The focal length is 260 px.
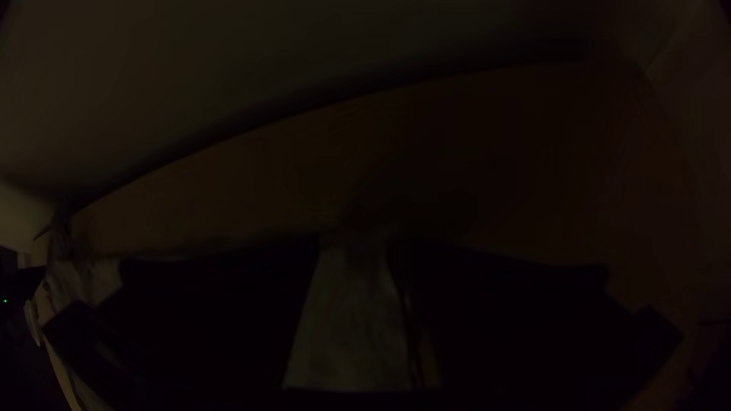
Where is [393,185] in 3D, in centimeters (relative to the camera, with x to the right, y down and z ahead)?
(1.3, 0.5, 12.1)

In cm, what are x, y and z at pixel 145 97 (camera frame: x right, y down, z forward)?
(-14.3, -5.0, 12.0)

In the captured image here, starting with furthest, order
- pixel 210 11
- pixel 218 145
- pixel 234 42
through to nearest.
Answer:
pixel 218 145, pixel 234 42, pixel 210 11

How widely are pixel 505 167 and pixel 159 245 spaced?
210 mm

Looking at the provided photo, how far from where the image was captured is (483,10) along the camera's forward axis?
0.430 feet

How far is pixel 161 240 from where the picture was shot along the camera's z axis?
5.06 inches

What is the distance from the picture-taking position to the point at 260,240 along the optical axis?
0.121 metres

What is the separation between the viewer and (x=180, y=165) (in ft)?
0.470

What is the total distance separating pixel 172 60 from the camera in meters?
0.108

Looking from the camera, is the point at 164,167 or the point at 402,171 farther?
the point at 164,167

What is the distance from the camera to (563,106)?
0.121 m

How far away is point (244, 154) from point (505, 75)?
0.159 meters

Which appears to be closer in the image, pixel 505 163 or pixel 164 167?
pixel 505 163

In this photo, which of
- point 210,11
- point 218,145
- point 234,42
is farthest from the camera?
point 218,145

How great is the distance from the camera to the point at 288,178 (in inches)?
5.07

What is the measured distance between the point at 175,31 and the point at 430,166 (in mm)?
148

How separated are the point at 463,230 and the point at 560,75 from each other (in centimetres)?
12.6

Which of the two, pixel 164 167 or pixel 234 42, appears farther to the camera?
pixel 164 167

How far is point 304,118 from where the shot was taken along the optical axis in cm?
13.9

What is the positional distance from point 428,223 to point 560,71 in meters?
0.137

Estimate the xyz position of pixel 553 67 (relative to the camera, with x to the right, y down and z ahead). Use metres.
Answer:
(0.126, -0.071, 0.130)

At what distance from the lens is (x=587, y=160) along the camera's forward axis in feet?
0.359

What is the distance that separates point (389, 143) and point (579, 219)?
0.111 m
